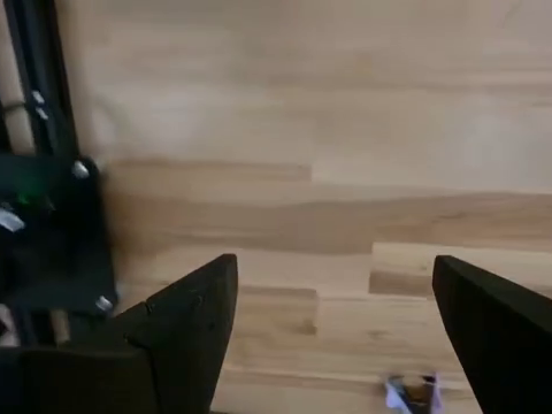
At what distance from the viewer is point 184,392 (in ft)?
0.237

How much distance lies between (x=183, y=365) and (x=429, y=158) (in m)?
0.230

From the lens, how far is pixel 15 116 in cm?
26.9

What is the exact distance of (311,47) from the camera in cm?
24.1

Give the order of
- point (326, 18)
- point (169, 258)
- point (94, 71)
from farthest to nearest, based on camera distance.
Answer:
point (169, 258), point (94, 71), point (326, 18)

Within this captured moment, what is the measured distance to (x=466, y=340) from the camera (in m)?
0.085

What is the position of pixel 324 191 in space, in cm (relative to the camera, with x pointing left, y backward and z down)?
(-3.6, -27.1, -1.1)

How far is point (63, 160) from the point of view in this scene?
0.852ft

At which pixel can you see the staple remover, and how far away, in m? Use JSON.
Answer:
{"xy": [412, 393], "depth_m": 0.320}

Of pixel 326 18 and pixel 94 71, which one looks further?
pixel 94 71

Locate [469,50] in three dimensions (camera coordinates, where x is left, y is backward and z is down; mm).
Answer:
(-123, -228, -100)

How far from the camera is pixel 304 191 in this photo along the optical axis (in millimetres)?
273

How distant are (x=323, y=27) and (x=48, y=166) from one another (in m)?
0.204

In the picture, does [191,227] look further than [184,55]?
Yes

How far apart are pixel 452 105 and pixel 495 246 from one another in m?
0.112

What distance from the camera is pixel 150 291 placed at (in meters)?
0.318

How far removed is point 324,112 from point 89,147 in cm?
17.4

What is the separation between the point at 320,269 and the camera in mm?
292
